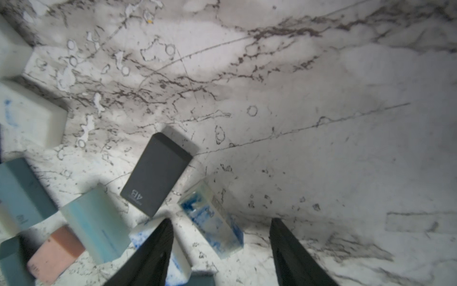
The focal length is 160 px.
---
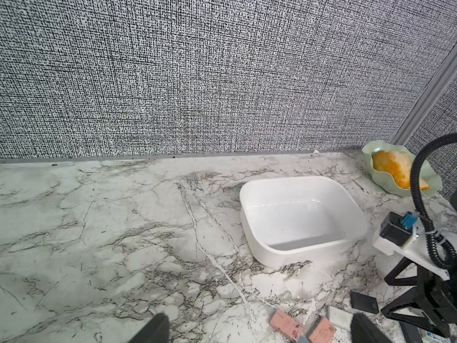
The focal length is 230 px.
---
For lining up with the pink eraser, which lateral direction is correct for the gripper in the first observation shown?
left
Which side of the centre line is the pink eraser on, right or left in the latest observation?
right
